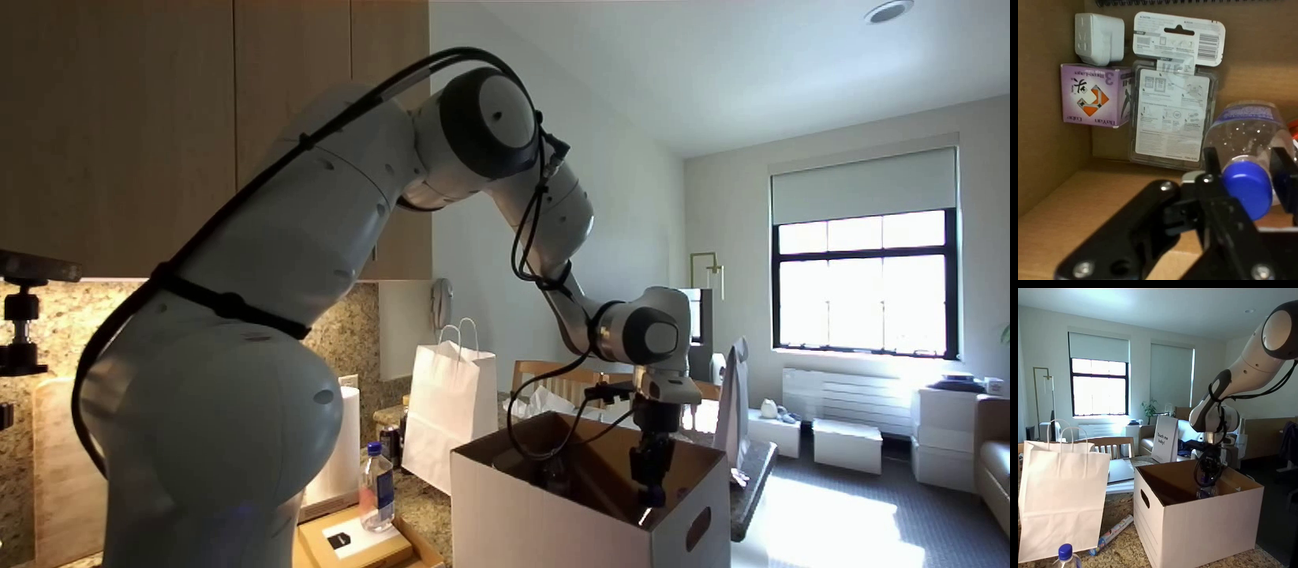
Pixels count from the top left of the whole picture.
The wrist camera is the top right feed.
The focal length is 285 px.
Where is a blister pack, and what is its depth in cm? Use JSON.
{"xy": [1173, 112], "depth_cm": 33.4}
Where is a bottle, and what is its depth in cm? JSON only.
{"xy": [1251, 134], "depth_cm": 19.0}
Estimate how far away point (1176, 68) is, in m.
0.32
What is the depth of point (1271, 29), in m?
0.32
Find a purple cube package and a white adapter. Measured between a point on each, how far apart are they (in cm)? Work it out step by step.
Purple cube package: at (1089, 95), depth ≈ 29.5 cm
White adapter: at (1099, 39), depth ≈ 28.5 cm
Difference in the image plane ≈ 5.6 cm
Depth difference = 29.5 - 28.5 = 1.0 cm
Total distance = √(difference in the image plane² + depth difference²) = √(5.6² + 1.0²) = 5.7 cm
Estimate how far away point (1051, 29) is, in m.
0.28
